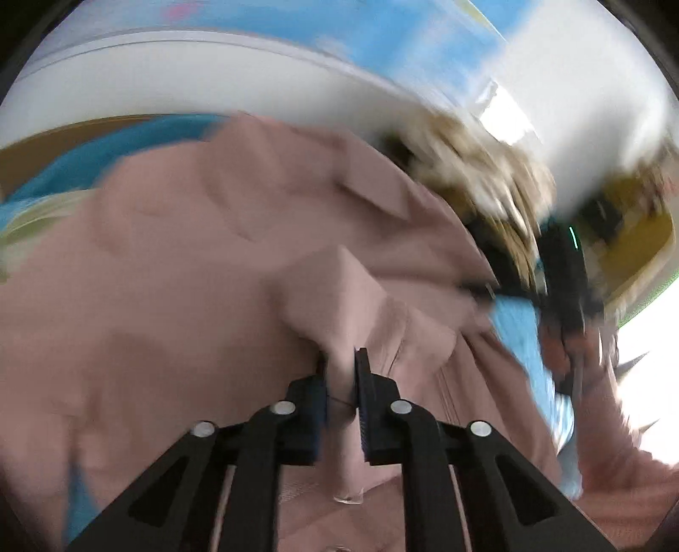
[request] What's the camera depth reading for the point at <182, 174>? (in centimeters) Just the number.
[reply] 17.8
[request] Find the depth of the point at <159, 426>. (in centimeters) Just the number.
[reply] 10.1
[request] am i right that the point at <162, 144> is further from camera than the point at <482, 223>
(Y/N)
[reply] N.
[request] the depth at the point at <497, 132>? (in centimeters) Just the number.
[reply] 36.0
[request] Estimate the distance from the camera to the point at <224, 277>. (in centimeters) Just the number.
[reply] 16.2
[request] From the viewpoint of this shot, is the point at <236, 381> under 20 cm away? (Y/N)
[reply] Y.
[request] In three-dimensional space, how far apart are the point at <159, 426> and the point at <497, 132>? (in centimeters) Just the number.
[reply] 60.4
